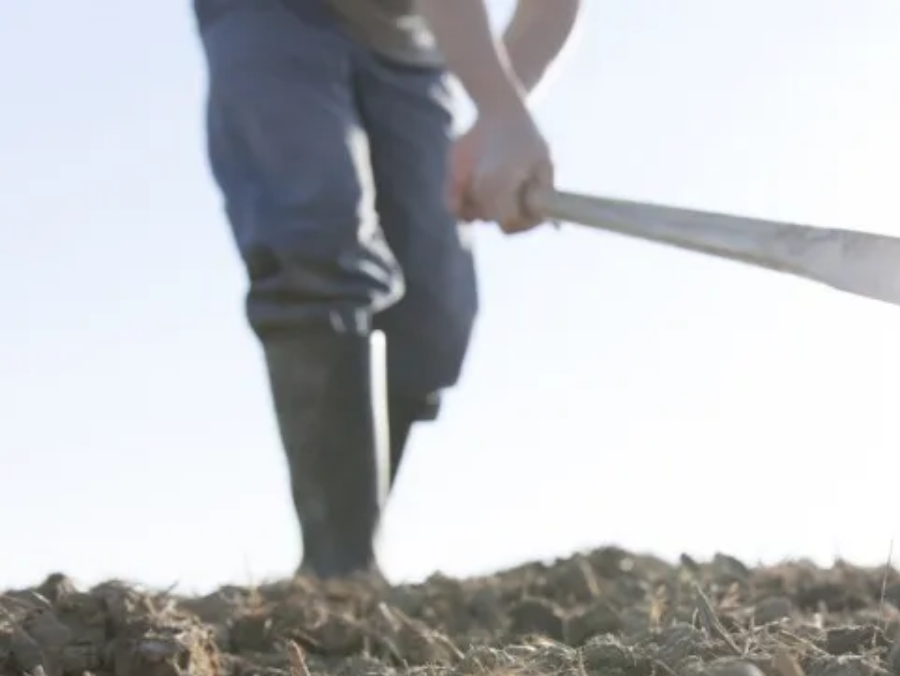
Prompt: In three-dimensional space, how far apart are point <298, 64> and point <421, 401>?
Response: About 0.61 meters.

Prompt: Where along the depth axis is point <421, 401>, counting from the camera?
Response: About 3.26 meters.

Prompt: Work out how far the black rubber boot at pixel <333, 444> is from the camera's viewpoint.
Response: About 2.85 meters.

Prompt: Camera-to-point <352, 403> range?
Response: About 2.84 meters.

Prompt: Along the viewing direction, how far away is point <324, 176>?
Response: About 2.71 meters.

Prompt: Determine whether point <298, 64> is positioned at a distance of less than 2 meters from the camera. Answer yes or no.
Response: No.

